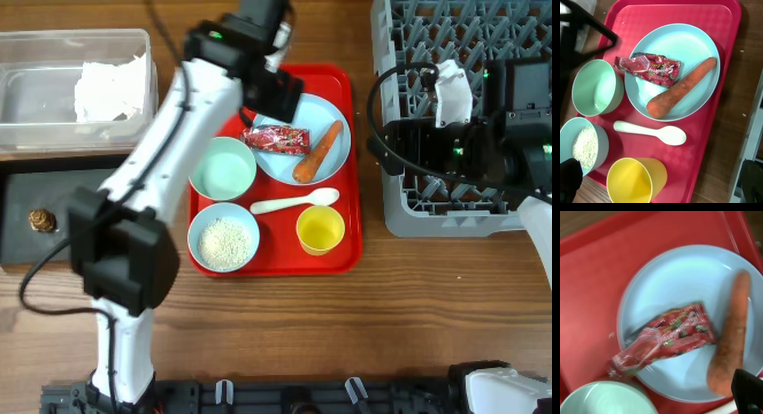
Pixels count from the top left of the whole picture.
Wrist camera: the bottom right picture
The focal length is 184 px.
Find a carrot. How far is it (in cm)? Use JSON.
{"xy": [730, 343], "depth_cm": 20.3}
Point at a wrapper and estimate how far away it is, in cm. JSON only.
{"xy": [665, 340], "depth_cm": 21.9}
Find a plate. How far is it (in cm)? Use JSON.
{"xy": [690, 278], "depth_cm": 22.9}
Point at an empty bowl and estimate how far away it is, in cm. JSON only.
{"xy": [612, 400], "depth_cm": 24.3}
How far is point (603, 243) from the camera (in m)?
0.232
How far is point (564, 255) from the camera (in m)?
0.234
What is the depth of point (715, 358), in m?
0.211
